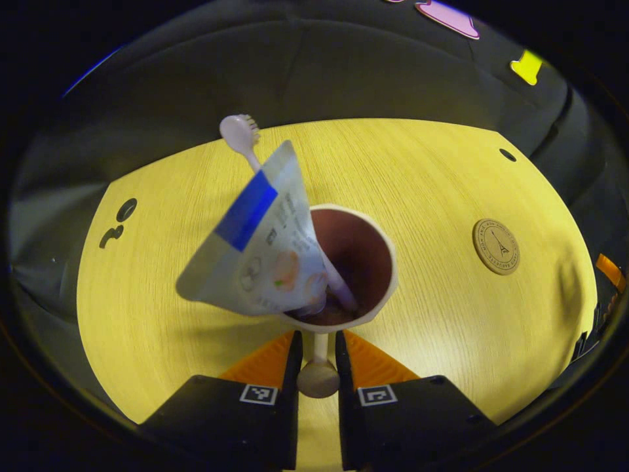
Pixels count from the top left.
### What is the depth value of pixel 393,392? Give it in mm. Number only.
58

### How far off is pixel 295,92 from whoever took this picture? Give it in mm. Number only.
252

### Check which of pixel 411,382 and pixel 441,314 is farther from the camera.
pixel 441,314

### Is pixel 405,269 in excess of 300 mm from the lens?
No

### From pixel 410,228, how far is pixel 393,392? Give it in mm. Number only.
204

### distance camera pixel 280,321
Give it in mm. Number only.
177

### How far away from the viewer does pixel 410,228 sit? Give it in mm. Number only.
226

